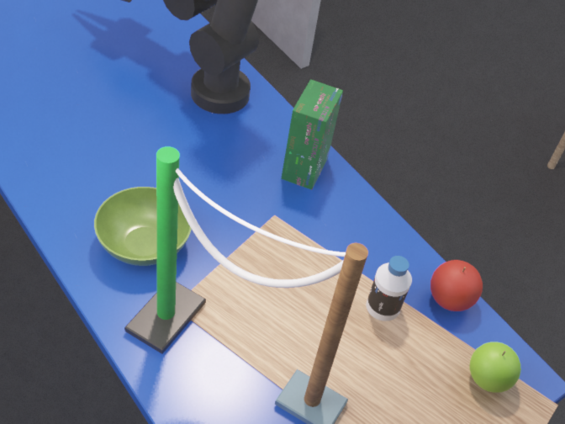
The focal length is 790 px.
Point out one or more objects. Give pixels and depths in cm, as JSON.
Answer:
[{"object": "bottle", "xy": [389, 289], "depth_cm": 119.9}, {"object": "box", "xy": [311, 134], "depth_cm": 133.7}, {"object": "bowl", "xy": [134, 225], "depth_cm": 132.4}]

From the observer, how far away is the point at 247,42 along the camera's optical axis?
1458 mm

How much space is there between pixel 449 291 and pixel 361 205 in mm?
257

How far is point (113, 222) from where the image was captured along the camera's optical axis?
1.306m

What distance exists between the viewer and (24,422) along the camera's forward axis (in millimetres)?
2015

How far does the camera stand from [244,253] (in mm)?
1316

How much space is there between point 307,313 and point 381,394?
174mm

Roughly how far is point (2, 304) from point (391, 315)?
1.378 m

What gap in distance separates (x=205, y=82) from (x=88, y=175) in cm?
29.8

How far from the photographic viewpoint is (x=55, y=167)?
1395 mm

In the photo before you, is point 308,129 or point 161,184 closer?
point 161,184

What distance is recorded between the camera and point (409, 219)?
2623 millimetres

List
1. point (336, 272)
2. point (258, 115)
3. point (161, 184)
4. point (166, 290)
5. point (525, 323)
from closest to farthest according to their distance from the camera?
point (336, 272) < point (161, 184) < point (166, 290) < point (258, 115) < point (525, 323)

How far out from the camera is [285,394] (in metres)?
1.137

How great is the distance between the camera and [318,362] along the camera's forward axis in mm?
1044

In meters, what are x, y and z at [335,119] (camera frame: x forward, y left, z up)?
(1.397, -0.093, 0.163)

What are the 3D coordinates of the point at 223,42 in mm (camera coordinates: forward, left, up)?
(1418, 106, 304)

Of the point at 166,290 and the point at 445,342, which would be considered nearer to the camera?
the point at 166,290
